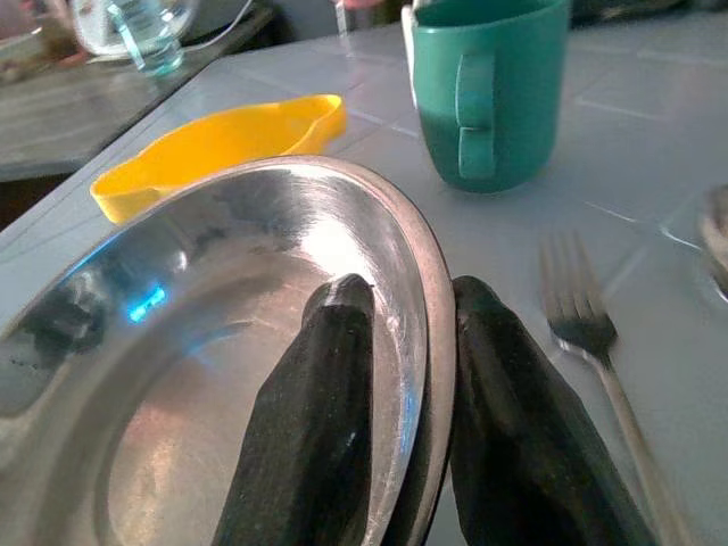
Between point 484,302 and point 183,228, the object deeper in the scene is point 183,228.
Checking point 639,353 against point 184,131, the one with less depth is point 639,353.
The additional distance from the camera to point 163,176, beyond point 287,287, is 10.0 cm.
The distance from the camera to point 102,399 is 16.5 cm.
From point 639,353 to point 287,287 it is 12.5 cm.
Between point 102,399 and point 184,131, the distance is 17.3 cm.
